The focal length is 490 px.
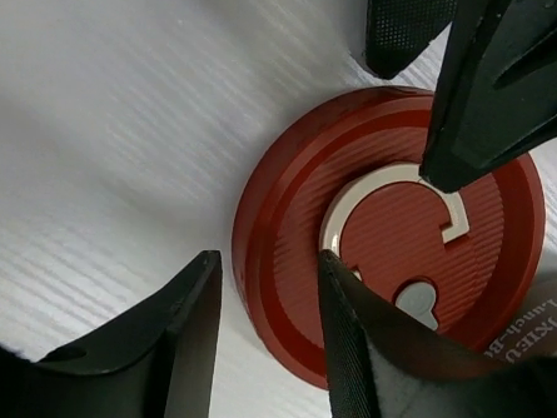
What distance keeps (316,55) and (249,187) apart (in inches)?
1.92

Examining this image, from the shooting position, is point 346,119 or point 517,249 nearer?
point 346,119

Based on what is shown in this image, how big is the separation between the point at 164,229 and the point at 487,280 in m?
0.124

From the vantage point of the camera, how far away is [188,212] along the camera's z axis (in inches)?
6.54

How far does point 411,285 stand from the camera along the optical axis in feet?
0.585

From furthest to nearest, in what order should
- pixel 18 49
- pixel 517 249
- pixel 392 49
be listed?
pixel 517 249 → pixel 392 49 → pixel 18 49

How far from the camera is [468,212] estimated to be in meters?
0.179

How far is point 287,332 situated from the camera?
0.571 feet

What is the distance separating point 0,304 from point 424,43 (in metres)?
0.164

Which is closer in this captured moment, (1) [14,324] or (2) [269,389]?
(1) [14,324]

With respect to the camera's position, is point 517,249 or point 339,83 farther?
point 517,249

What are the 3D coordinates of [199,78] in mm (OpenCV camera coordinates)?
(-25, -41, 153)

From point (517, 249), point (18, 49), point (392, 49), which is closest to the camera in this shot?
point (18, 49)

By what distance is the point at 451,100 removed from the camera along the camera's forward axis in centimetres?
10.7

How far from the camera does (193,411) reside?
102 mm

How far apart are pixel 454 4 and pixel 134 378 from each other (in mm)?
143

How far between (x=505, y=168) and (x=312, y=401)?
12.0cm

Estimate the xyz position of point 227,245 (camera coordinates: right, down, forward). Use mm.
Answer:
(-18, 13, 174)

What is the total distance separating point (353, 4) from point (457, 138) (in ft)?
0.229

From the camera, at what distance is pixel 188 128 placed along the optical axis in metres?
0.157

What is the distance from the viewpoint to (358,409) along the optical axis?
8.0cm

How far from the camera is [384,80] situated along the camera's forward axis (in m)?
0.169

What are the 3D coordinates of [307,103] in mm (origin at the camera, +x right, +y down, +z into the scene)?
(10, -36, 165)
